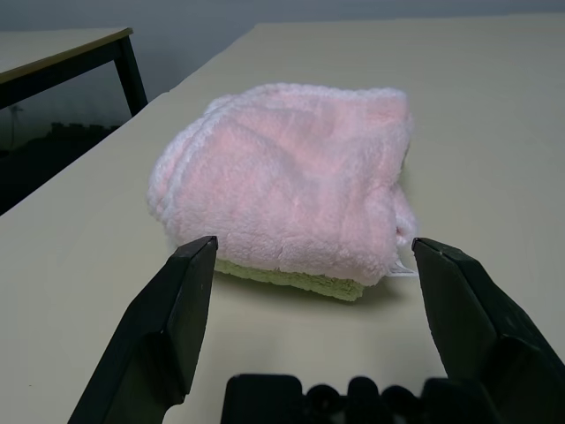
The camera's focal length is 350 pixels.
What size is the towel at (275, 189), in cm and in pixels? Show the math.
Real span: about 14.3 cm
Opposite edges: (149, 183), (405, 196)
Span in pixels = sqrt((405 - 149)^2 + (196 - 183)^2) = 256 px
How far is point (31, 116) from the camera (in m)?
2.02
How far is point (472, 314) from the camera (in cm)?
8.1
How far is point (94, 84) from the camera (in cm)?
179.3
